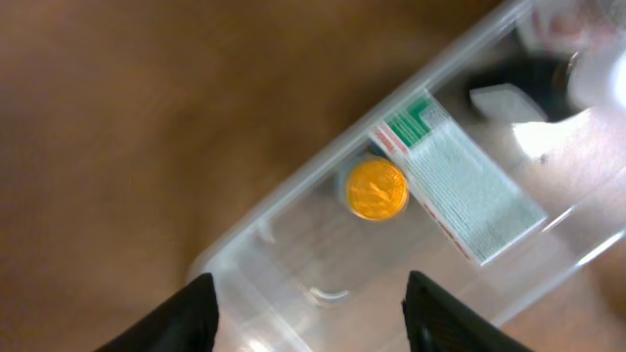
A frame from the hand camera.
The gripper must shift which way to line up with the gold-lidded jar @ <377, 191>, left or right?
Right.
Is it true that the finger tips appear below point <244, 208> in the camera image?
Yes.
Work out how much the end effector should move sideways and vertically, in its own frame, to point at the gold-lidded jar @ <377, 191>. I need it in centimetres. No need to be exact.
Right by 4 cm / down by 2 cm.
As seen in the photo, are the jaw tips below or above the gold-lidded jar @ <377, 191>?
Below.
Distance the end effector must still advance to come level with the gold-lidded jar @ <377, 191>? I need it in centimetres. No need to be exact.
10 cm.
